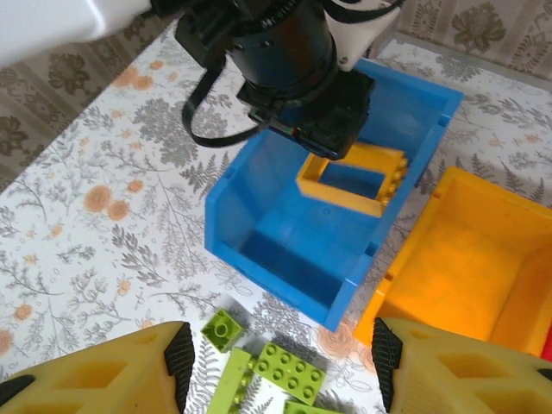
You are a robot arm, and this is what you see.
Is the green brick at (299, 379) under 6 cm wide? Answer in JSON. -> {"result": true}
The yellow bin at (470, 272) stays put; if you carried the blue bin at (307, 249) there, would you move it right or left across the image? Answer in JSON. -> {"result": "right"}
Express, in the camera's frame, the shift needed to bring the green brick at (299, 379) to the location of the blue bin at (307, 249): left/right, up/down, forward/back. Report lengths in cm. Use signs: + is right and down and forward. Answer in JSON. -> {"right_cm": 1.3, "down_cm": -11.4, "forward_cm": 6.5}
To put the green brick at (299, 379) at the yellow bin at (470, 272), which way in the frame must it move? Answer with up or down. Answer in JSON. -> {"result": "up"}
